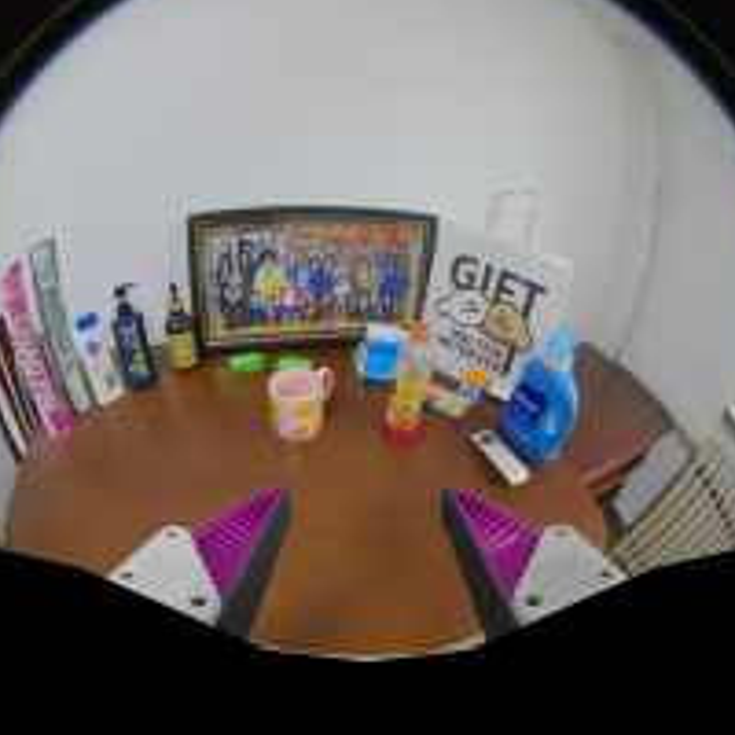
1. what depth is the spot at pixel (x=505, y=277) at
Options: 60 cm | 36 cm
60 cm
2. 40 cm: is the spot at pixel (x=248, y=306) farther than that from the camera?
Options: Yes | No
Yes
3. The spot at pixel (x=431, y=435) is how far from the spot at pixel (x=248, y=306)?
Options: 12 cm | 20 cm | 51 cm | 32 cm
51 cm
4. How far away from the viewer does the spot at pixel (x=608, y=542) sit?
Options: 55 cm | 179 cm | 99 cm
99 cm
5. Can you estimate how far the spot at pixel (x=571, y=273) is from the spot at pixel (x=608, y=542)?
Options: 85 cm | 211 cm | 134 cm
134 cm
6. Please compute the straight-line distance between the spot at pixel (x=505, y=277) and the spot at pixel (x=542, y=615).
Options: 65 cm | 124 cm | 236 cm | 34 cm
65 cm
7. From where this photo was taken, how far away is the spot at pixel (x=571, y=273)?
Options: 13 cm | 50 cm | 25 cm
50 cm
